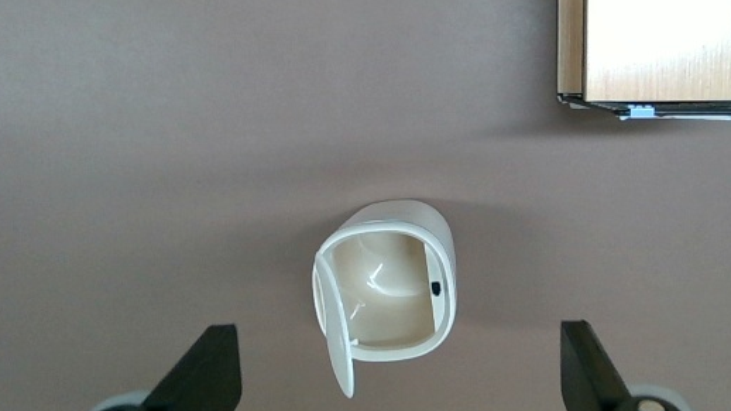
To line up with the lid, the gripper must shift left.
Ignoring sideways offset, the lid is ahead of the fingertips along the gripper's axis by 25 centimetres.
